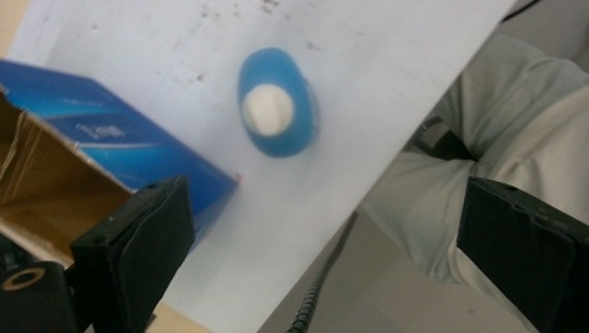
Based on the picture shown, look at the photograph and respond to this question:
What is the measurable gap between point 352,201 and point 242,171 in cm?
14.9

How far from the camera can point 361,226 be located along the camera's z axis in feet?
3.391

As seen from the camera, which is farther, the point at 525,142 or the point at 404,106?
the point at 525,142

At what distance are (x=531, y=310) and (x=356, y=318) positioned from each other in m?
1.157

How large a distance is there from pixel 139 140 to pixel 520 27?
1.108 meters

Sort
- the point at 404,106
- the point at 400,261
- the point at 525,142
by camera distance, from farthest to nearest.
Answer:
1. the point at 400,261
2. the point at 525,142
3. the point at 404,106

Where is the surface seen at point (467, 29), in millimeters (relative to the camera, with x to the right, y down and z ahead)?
(199, -158, 345)

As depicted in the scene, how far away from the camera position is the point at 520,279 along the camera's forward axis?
0.074 meters

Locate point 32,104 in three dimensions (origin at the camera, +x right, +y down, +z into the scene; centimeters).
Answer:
(-22.1, -5.2, 25.2)

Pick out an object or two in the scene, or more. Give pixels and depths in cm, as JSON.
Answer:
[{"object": "bottle", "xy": [278, 104], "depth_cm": 18.6}]

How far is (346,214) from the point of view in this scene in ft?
1.293

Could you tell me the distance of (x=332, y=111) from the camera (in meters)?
0.375

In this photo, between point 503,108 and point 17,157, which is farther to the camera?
point 503,108

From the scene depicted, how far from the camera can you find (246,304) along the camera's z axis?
0.429 meters

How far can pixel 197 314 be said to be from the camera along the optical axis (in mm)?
440

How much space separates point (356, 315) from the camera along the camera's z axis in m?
1.091

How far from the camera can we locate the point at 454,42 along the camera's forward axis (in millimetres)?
348

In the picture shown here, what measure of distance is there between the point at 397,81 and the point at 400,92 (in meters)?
0.014
